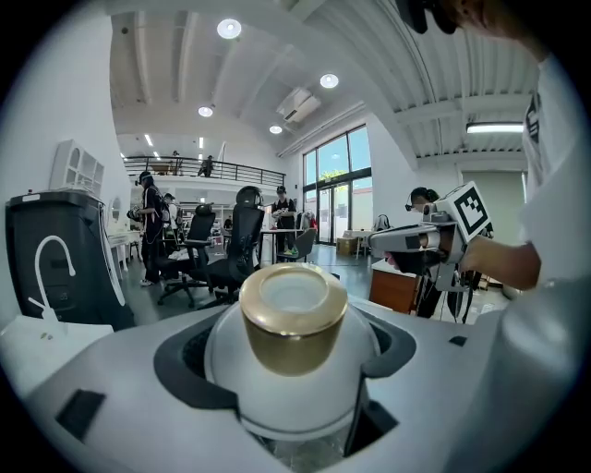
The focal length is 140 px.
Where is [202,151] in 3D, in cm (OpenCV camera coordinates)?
(-343.9, -331.2, 429.8)

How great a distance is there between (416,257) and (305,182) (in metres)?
5.862

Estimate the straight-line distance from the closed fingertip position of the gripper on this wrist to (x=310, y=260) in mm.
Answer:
2990

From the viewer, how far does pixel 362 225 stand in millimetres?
3858

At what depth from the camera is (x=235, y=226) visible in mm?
885

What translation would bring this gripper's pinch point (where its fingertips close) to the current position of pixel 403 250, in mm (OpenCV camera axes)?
(155, -33, 63)

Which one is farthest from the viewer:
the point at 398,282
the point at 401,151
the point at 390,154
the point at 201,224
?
the point at 390,154

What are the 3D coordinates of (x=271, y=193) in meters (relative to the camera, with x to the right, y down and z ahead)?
(-0.910, -1.865, 5.760)

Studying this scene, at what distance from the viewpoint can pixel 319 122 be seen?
3983 millimetres

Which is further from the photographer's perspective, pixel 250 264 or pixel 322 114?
pixel 322 114

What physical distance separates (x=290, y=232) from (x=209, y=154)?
513.3 centimetres

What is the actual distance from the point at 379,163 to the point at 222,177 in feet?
16.990

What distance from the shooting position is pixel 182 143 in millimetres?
3686

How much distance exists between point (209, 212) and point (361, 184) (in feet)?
13.247

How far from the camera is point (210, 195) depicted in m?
4.568

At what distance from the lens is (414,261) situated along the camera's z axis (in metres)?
0.184

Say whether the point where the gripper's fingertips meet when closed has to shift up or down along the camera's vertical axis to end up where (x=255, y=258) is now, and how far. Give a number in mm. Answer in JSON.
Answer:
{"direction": "down", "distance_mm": 121}

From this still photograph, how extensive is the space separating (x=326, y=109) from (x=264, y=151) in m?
2.957

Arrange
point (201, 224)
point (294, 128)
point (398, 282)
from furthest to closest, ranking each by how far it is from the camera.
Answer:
point (294, 128) > point (201, 224) > point (398, 282)

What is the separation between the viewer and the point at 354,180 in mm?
3961

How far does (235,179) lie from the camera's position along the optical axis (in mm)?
4942

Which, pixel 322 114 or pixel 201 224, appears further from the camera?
pixel 322 114

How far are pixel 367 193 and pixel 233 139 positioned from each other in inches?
207.92

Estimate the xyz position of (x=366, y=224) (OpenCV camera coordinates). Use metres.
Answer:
(2.147, -0.380, 3.758)

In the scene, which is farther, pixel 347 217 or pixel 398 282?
pixel 347 217

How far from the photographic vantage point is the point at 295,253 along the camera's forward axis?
5.978 ft

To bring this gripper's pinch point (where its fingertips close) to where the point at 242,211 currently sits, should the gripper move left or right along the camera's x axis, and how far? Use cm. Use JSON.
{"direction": "left", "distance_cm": 34.3}
